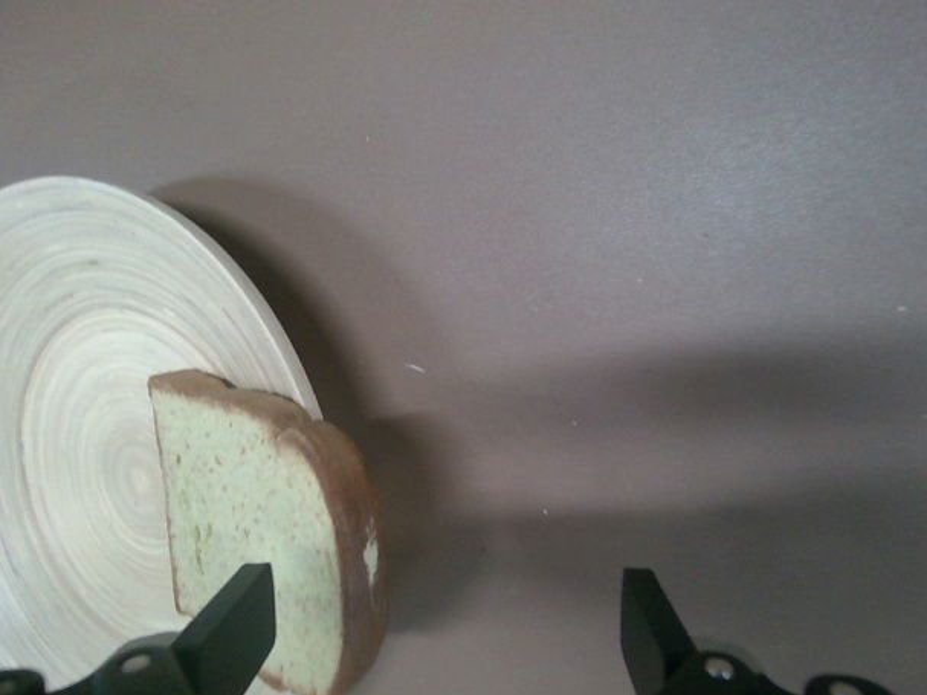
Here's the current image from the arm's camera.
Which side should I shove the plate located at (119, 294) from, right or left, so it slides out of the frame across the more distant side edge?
left
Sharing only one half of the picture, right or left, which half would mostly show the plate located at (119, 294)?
left
